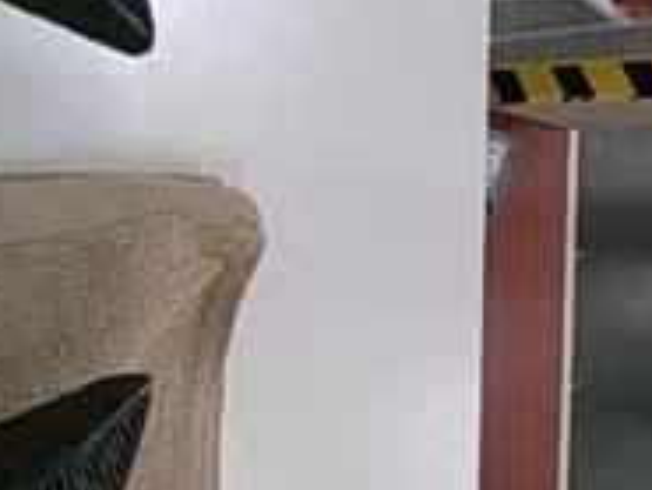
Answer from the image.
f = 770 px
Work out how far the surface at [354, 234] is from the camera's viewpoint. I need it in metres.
0.327m.
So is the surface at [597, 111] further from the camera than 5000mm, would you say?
No.
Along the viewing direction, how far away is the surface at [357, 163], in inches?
12.9in.
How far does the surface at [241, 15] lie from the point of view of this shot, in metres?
0.270m.
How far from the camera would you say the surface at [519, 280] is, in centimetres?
258.7cm.
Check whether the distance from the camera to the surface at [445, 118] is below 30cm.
No.
